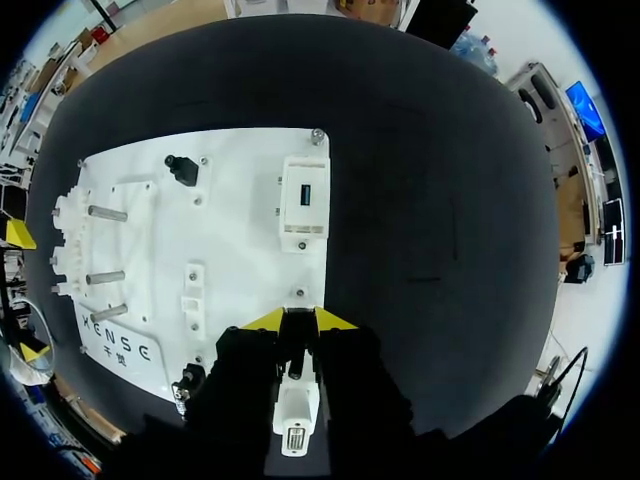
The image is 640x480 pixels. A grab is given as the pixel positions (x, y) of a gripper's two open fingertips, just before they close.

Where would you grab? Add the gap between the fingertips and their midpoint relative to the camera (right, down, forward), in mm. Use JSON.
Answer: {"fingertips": [[191, 212], [198, 142]], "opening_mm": 51, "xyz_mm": [-78, -40, 125]}

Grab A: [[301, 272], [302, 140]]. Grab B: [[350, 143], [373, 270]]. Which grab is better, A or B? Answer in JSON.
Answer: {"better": "A", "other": "misses"}

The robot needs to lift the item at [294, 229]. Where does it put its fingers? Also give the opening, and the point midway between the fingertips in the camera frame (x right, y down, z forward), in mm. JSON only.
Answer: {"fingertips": [[267, 200], [342, 203]], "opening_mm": 48, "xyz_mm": [-2, -21, 133]}

